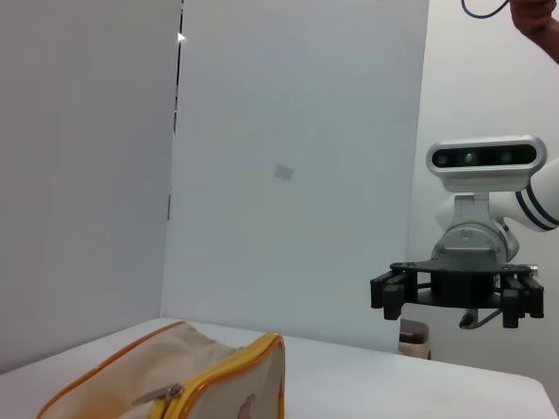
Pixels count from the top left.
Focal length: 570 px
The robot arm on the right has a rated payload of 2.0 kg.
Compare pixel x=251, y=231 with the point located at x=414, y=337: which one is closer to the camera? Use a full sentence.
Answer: Between pixel x=251, y=231 and the point located at x=414, y=337, the one more in the foreground is pixel x=251, y=231.
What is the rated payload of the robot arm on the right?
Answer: Its rated payload is 2.0 kg.
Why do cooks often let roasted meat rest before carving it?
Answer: Resting helps the meat hold on to more of its juices when it is cut.
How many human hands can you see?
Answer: One
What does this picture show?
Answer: It shows a beige pouch with orange-yellow trim on a white table, with a robot arm carrying a camera and a black gripper on the right and pale panels behind.
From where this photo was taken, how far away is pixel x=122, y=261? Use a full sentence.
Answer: In camera coordinates, pixel x=122, y=261 has a depth of 86.2 centimeters.
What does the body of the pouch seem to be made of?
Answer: Fabric, perhaps canvas
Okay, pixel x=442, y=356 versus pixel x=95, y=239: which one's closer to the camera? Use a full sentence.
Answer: Of pixel x=442, y=356 and pixel x=95, y=239, the shallower in depth is pixel x=95, y=239.
